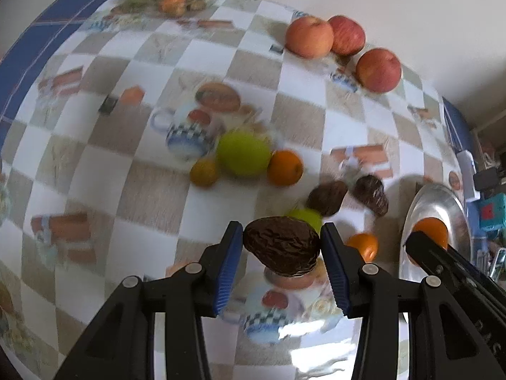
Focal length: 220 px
Using depth, how far is the wrinkled dark brown fruit at 286,244 from the steel bowl at 434,200?
A) 2.2 inches
B) 6.7 inches
C) 3.8 inches
D) 11.8 inches
D
Give your best guess for how wide the wrinkled dark brown fruit at 286,244 is.
A) 1.7 inches
B) 3.6 inches
A
